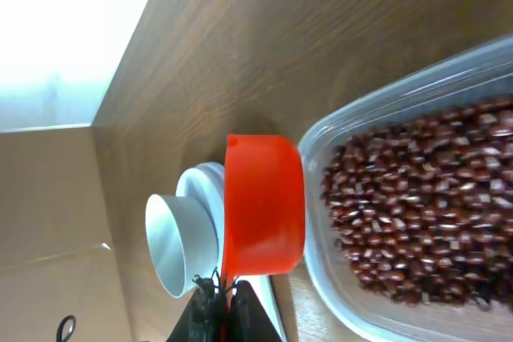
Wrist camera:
[request] Suppose the lens faces south horizontally: is the white bowl seen at (179, 228) more to the east or west of the image centre?
[reply] east
[request] Which half of the photo would you search to find the part of the white bowl seen at (179, 228), right or left?
[reply] left
